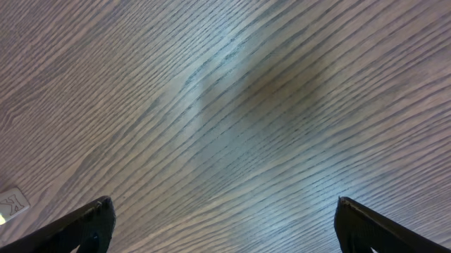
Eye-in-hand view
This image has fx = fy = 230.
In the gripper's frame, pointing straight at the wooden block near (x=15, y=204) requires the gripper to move down.
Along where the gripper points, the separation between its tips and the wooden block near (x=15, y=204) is 134 mm.
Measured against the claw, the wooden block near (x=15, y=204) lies left.
